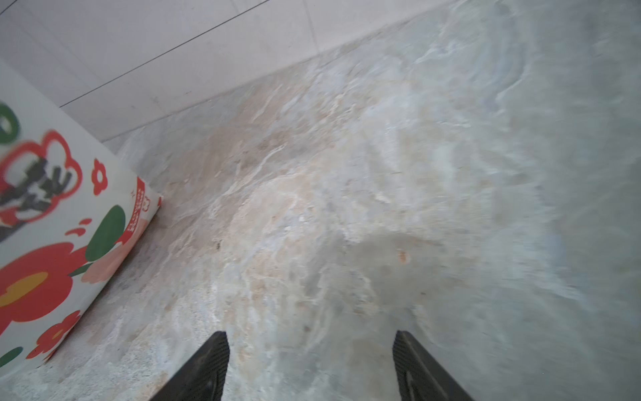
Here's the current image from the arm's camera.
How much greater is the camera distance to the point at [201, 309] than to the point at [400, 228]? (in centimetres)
3.1 centimetres.
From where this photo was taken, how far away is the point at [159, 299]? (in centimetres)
23.1 centimetres.
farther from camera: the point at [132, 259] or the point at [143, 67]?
The point at [143, 67].
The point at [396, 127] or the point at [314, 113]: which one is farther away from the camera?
The point at [314, 113].
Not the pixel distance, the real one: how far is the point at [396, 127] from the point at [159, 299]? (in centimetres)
29.0 centimetres.
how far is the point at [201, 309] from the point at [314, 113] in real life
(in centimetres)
23.7 centimetres.
